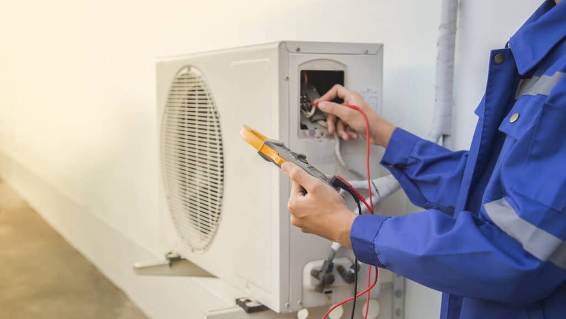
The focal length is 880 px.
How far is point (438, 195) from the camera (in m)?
1.732
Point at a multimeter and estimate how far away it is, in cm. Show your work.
Pixel: (281, 154)
Edges: (240, 131), (338, 188)
Apparent size = √((338 - 240)² + (188 - 131)²) = 113 px
Actual size ≈ 21.1 cm
Depth = focal length · actual size / apparent size = 880 · 21.1 / 113 = 164.3 cm
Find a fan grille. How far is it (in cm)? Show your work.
Pixel: (192, 159)
Edges: (187, 67), (197, 249)
Apparent size = √((197 - 187)² + (249 - 67)²) = 182 px
Actual size ≈ 43.4 cm
Depth = focal length · actual size / apparent size = 880 · 43.4 / 182 = 209.8 cm
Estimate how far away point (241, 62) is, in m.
1.875
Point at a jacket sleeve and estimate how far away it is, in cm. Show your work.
Pixel: (425, 170)
Edges: (389, 139), (456, 197)
Apparent size = √((456 - 389)² + (197 - 139)²) = 89 px
Actual size ≈ 17.6 cm
Depth = focal length · actual size / apparent size = 880 · 17.6 / 89 = 174.0 cm
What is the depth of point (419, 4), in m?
1.946
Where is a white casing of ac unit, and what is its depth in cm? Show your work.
Pixel: (256, 180)
Edges: (251, 296), (283, 41)
Apparent size = √((283 - 251)² + (296 - 41)²) = 257 px
Actual size ≈ 53.0 cm
Depth = focal length · actual size / apparent size = 880 · 53.0 / 257 = 181.5 cm
